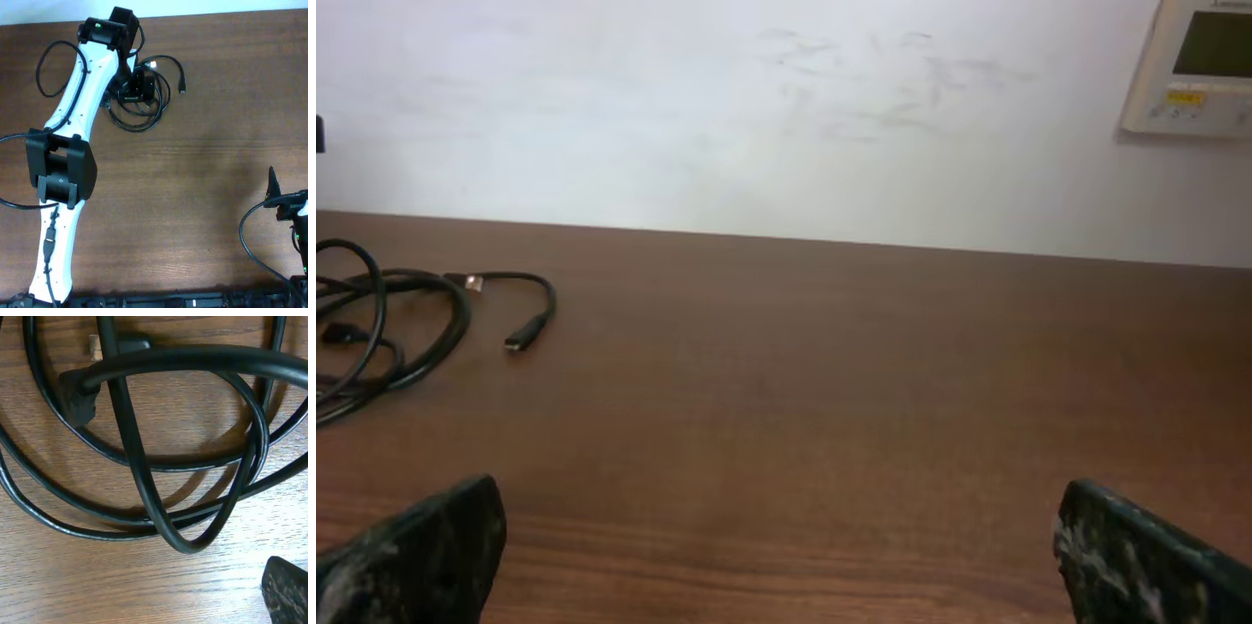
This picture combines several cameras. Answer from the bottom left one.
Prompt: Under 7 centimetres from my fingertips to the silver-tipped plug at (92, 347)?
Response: No.

